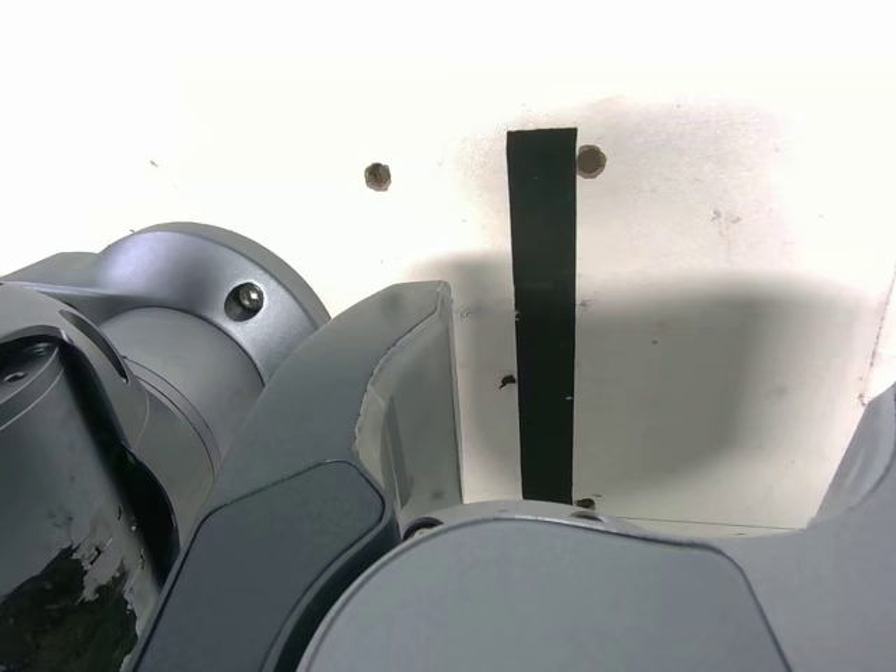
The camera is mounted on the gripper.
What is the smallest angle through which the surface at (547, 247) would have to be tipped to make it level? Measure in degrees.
0
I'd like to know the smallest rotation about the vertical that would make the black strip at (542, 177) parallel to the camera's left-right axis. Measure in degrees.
85
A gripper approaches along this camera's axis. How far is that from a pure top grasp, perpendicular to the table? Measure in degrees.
30
